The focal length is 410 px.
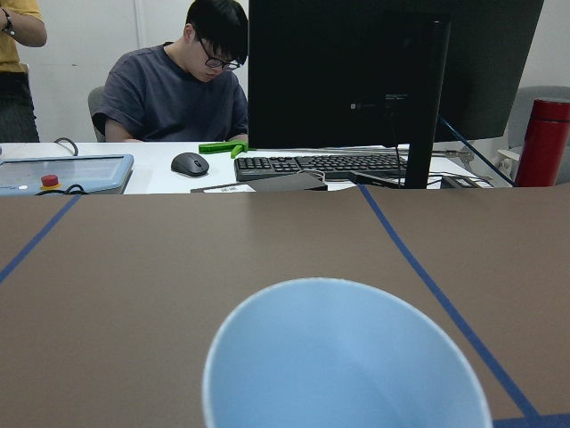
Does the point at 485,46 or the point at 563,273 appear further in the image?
the point at 485,46

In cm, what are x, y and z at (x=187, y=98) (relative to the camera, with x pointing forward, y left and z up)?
(133.5, 31.7, 37.0)

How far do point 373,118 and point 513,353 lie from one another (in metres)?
0.487

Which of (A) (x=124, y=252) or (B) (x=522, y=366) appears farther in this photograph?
(A) (x=124, y=252)

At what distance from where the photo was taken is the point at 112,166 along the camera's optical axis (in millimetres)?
902

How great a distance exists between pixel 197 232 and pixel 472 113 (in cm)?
57.8

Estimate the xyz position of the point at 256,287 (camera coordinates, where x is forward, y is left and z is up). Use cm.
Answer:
(37.4, 2.6, -6.8)

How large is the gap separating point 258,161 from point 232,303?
67.6cm

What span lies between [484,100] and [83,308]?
2.432 feet

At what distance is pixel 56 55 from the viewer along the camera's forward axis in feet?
7.152

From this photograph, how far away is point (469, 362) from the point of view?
0.293 m

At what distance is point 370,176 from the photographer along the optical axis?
787 mm

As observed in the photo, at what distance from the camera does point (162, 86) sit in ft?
4.242

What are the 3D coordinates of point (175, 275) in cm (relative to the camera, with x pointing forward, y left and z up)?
(38.8, 10.3, -6.0)

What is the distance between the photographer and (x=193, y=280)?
38.3cm

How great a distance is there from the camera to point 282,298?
0.566ft

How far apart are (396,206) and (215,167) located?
569 millimetres

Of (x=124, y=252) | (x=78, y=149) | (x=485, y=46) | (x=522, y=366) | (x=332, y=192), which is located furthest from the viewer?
(x=78, y=149)

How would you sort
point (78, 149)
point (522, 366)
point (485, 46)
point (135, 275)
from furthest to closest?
point (78, 149)
point (485, 46)
point (135, 275)
point (522, 366)

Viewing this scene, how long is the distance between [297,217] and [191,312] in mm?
213

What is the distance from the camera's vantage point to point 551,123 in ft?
2.156

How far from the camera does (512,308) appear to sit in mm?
354

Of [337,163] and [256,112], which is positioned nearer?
[256,112]
